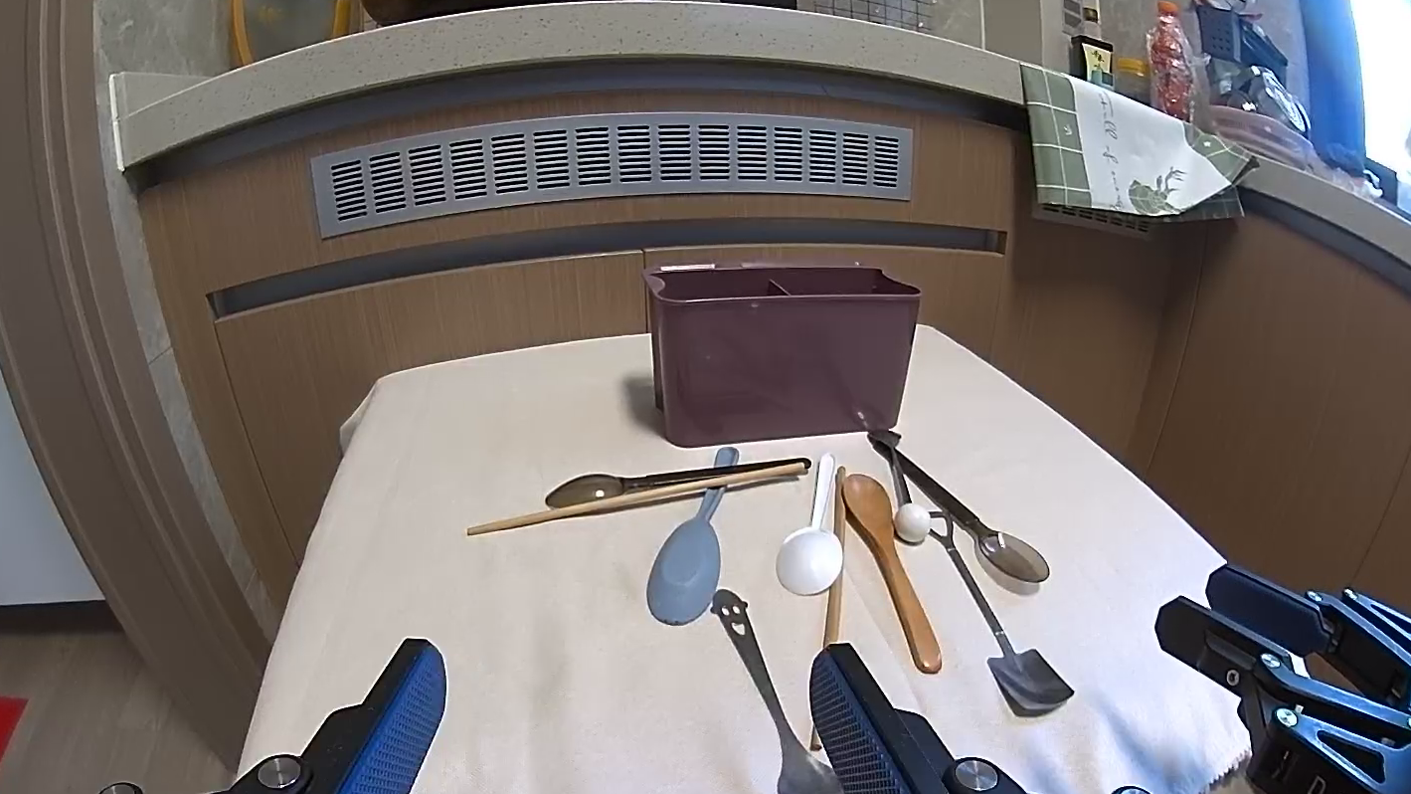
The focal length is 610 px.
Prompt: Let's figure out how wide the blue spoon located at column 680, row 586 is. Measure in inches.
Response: About 1.2 inches across.

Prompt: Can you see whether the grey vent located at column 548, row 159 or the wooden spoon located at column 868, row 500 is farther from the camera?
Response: The farther one is the grey vent.

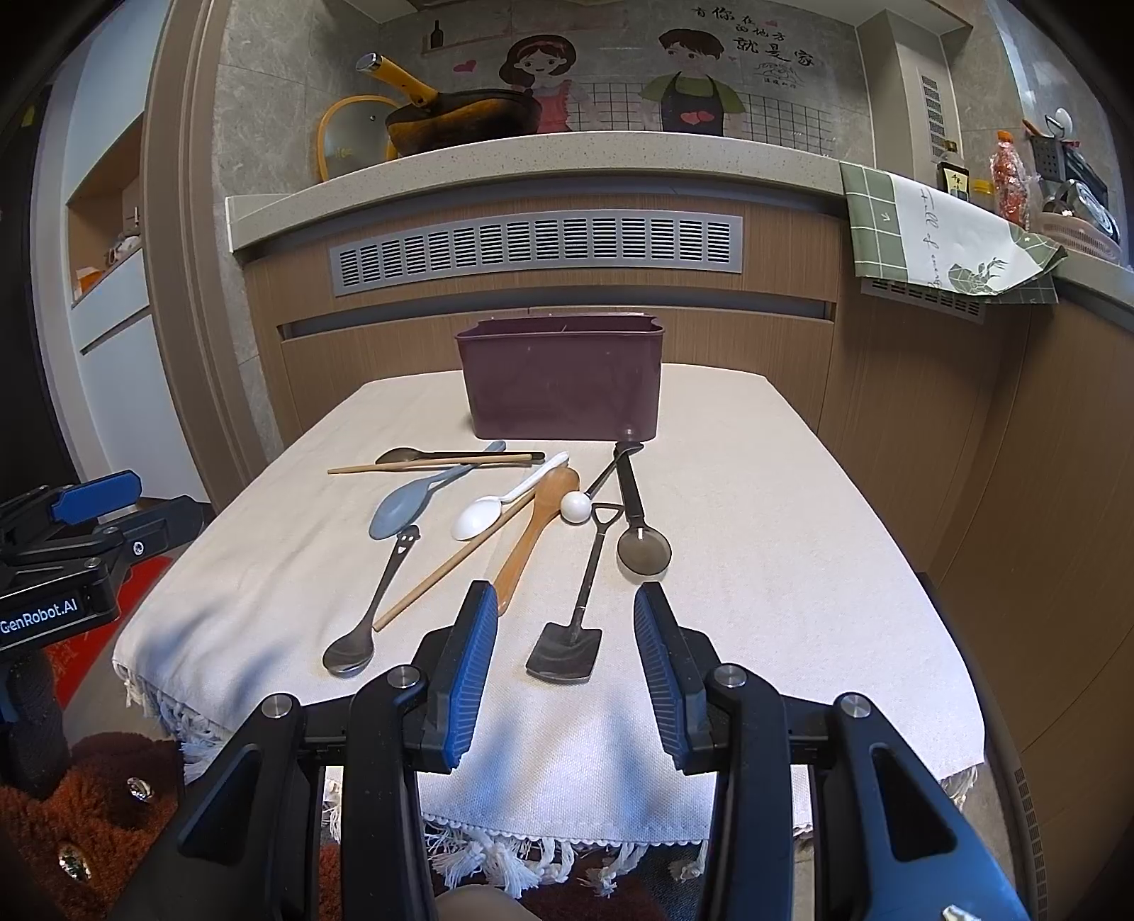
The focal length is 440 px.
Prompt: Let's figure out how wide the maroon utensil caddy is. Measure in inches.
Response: About 7.0 inches across.

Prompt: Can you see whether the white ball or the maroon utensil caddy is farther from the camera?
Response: The farther one is the maroon utensil caddy.

